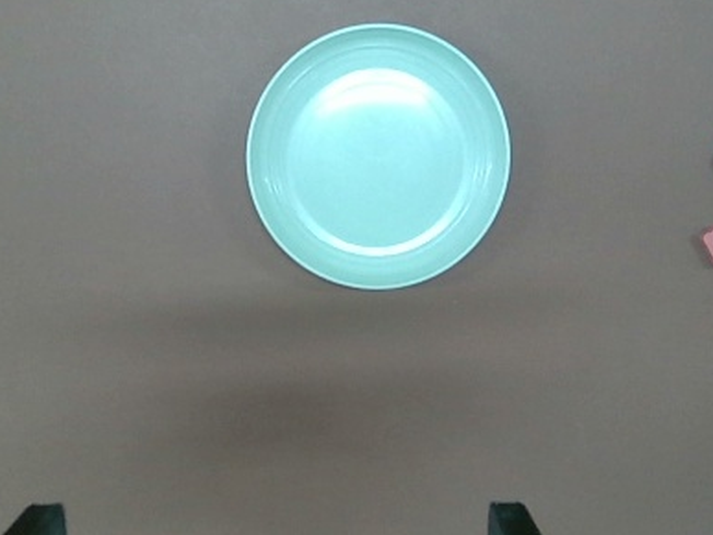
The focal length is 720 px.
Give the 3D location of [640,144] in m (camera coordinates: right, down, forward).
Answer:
(0.223, -0.097, 0.568)

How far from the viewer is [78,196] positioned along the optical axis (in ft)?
1.821

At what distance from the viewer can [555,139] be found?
564 millimetres

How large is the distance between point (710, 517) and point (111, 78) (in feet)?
2.019

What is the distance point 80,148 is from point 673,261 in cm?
48.2

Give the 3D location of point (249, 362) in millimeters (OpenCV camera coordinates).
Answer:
(-88, 77, 585)

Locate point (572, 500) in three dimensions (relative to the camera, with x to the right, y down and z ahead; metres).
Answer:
(0.182, 0.197, 0.618)

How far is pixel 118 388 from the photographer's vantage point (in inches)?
23.00

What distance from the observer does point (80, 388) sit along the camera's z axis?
0.583m

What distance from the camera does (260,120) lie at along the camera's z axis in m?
0.532

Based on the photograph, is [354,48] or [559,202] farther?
[559,202]

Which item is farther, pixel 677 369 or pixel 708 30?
pixel 677 369

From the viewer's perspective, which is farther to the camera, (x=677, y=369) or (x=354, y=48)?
(x=677, y=369)

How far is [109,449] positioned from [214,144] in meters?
0.269

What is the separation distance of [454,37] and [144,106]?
0.804ft

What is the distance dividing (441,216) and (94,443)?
343 millimetres

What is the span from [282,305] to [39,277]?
19.8 centimetres

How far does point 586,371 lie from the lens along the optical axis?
0.599m

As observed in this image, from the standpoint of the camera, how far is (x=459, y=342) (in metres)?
0.590

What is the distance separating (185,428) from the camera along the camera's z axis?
23.33 inches

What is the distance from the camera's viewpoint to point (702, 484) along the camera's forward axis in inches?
24.44
